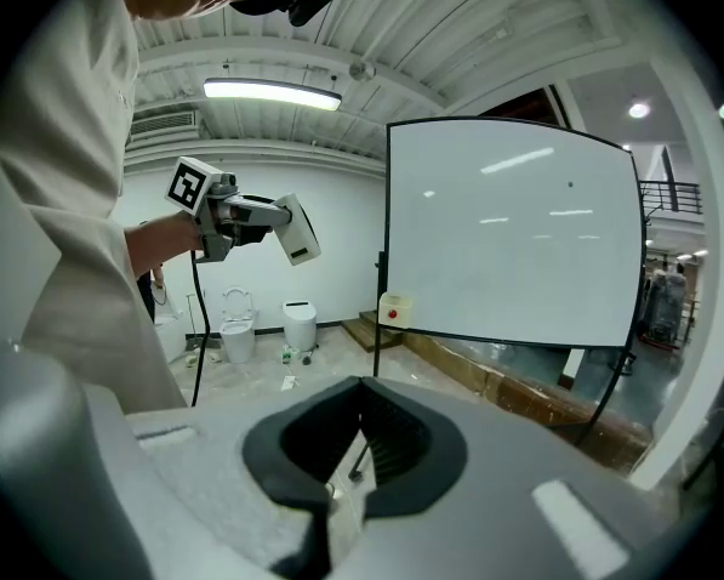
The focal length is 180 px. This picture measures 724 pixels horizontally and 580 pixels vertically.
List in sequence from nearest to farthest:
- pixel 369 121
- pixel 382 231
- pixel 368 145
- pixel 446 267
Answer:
pixel 446 267 < pixel 369 121 < pixel 368 145 < pixel 382 231

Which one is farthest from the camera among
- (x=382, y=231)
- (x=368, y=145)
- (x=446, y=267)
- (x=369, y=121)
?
(x=382, y=231)

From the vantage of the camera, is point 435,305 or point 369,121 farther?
point 369,121

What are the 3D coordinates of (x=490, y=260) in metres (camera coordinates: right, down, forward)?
(0.468, -0.107, 0.580)

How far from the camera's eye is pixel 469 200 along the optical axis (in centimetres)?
57.3

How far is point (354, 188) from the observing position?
2.728m

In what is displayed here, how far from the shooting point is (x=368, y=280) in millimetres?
3095

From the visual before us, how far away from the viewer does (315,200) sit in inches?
98.64

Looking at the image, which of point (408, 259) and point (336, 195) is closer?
point (408, 259)

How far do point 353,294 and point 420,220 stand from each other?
241.4cm

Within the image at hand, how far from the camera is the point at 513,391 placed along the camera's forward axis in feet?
3.437

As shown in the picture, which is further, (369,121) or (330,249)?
(330,249)

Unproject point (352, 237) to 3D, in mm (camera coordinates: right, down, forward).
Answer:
(-156, -847, 2852)

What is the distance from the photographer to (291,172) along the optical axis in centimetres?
227.0

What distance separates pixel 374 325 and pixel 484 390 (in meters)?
1.629

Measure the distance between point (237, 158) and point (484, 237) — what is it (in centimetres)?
293.6

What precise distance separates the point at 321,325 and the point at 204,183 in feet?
9.139

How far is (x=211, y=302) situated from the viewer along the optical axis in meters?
2.073

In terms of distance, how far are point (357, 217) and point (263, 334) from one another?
90.82 inches

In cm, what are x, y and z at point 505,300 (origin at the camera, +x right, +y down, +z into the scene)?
(53.2, 4.0, 57.7)

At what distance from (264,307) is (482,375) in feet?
8.859

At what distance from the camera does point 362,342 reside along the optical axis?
229.1 centimetres

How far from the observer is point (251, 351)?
184.3cm
